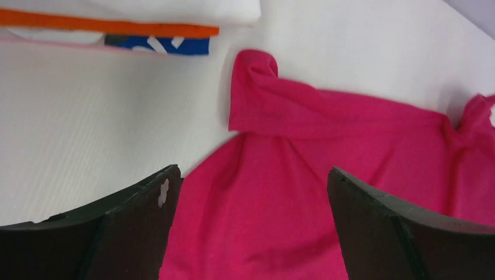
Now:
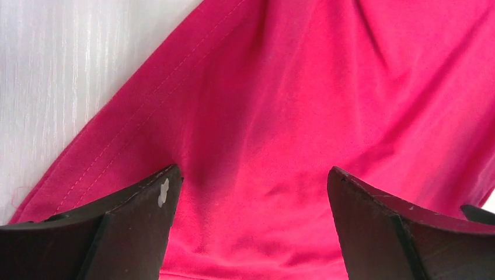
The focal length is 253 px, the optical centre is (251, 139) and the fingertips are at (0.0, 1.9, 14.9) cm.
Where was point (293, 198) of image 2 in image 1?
[266, 266]
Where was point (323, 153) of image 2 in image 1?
[286, 236]
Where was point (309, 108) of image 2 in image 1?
[271, 204]
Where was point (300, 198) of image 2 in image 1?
[271, 266]
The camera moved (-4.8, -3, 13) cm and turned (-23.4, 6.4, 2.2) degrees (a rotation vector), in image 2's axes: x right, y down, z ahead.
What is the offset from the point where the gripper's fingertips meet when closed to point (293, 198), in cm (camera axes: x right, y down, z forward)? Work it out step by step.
Match in image 1: (266, 266)
Lens distortion: small
Without the rotation = (266, 266) rotated by (23.4, -6.4, -2.2) degrees = (240, 153)
Parallax in x = 240 − 293 = -53 px
Pixels from centre = 240 − 251 = -11 px
Depth = (focal length × move right − pixels from centre × move ahead) ÷ parallax = (253 × (-4.8) − (-11) × 13) ÷ (-53) = (-1214.4 − (-143)) ÷ (-53) = -1071.4 ÷ (-53) = 20.2 cm
Right of the camera = (x − centre x) × depth ÷ focal length = (293 − 251) × 20.2 ÷ 253 = 3.4 cm
Down from the camera = (y − centre y) × depth ÷ focal length = (198 − 139) × 20.2 ÷ 253 = 4.7 cm
Offset = (right, down, depth) − fingertips = (3.4, 4.7, 20.2) − (0.0, 1.9, 14.9) = (3.4, 2.8, 5.3) cm
Between the fingers? no
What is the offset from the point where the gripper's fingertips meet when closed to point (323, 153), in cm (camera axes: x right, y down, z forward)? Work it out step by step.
Match in image 1: (286, 236)
Lens distortion: small
Without the rotation = (286, 236) rotated by (23.4, -6.4, -2.2) degrees = (257, 127)
Parallax in x = 257 − 323 = -66 px
Pixels from centre = 257 − 251 = 6 px
Depth = (focal length × move right − pixels from centre × move ahead) ÷ parallax = (253 × (-4.8) − 6 × 13) ÷ (-66) = (-1214.4 − 78) ÷ (-66) = -1292.4 ÷ (-66) = 19.6 cm
Right of the camera = (x − centre x) × depth ÷ focal length = (323 − 251) × 19.6 ÷ 253 = 5.6 cm
Down from the camera = (y − centre y) × depth ÷ focal length = (153 − 139) × 19.6 ÷ 253 = 1.1 cm
Offset = (right, down, depth) − fingertips = (5.6, 1.1, 19.6) − (0.0, 1.9, 14.9) = (5.6, -0.8, 4.7) cm
Between the fingers? no
